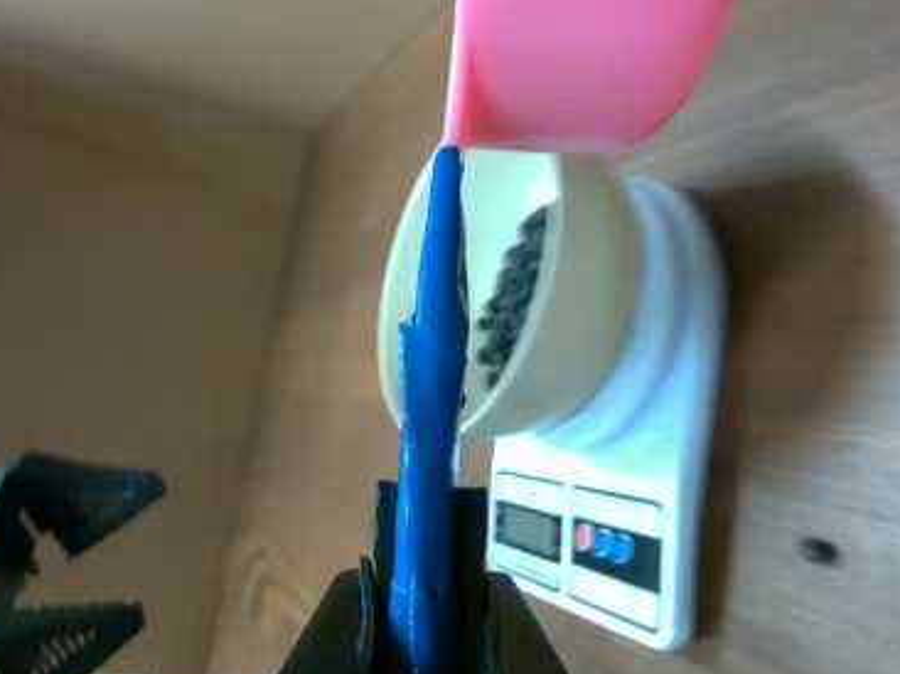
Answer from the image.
Q1. which way to slide the white scale at (x=598, y=480) so it lines up with the gripper, left or right in the photo?
A1. Left.

Q2. Would moving the gripper ahead by 0.2 meters leave its fingertips short of the white scale at (x=598, y=480)?
A2. Yes.

